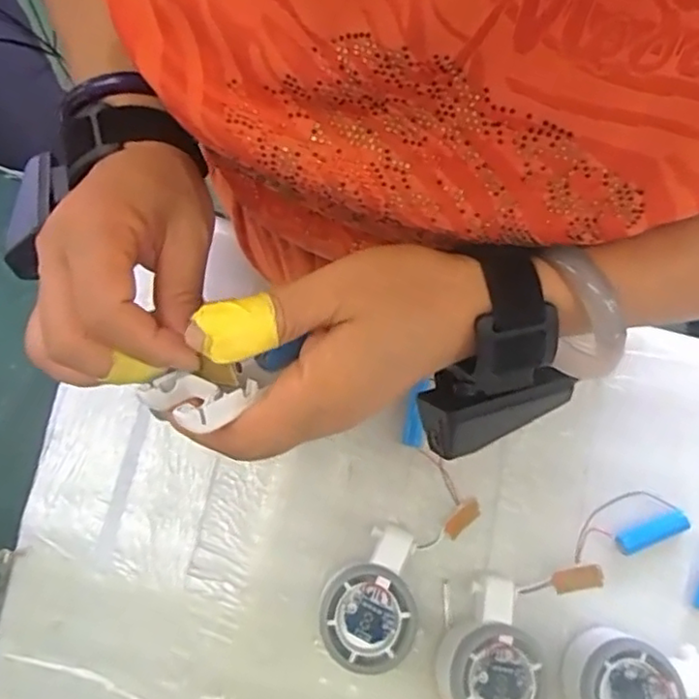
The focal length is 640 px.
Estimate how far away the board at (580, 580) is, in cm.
42.0
